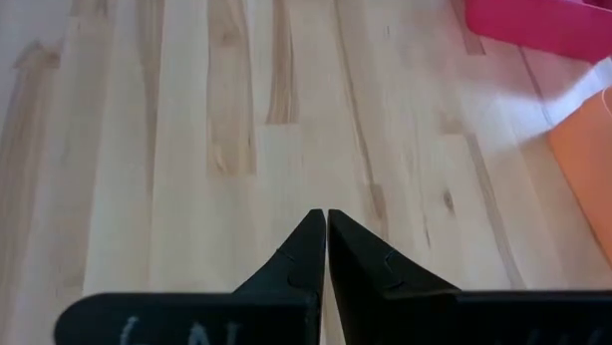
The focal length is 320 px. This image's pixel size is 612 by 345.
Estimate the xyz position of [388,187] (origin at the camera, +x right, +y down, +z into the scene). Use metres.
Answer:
(0.074, 0.014, 0.296)

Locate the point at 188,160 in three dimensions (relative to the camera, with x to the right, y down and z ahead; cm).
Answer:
(-10.1, -1.1, 28.0)

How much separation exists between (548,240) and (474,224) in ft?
0.235

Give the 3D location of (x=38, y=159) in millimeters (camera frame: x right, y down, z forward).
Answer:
(-221, -11, 262)

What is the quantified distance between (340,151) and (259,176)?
78 millimetres

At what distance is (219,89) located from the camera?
0.308 metres

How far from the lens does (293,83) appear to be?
32.1 centimetres

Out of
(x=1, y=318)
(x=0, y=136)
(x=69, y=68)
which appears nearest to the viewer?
(x=1, y=318)

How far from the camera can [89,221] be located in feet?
0.824

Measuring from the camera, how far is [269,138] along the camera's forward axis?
0.298m

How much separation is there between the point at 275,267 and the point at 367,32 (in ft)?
1.130

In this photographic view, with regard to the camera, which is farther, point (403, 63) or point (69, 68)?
point (403, 63)

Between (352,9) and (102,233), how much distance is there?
334mm

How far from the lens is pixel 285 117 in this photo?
0.307 meters

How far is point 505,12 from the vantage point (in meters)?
0.342

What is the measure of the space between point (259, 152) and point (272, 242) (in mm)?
81

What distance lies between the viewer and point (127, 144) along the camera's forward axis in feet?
0.909

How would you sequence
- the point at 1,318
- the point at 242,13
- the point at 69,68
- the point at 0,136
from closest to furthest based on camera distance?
the point at 1,318
the point at 0,136
the point at 69,68
the point at 242,13

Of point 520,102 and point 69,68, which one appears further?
point 520,102

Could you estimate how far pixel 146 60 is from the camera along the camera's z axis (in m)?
0.308

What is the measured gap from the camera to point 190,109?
297 mm

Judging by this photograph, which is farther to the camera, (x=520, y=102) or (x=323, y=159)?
(x=520, y=102)

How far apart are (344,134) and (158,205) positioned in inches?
6.86
